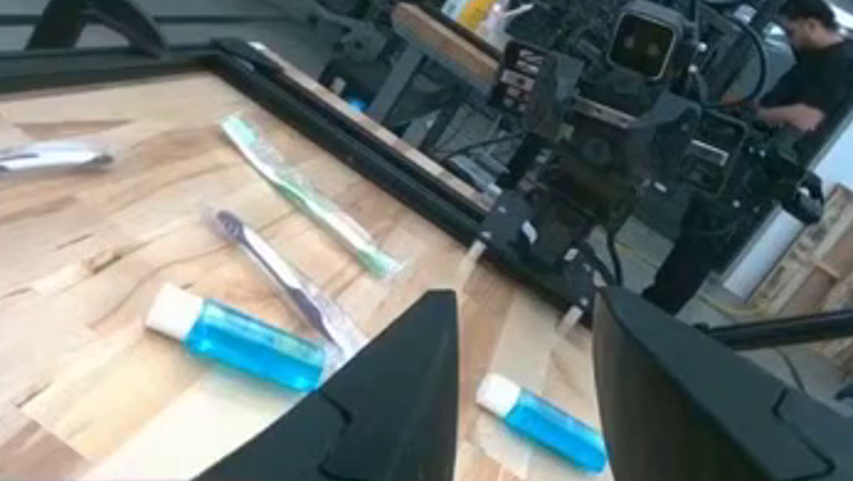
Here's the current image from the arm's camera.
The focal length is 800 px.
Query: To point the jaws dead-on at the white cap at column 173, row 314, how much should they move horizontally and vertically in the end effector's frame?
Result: 15.2 centimetres left / 14.1 centimetres down
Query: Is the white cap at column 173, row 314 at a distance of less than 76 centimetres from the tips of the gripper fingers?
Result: Yep
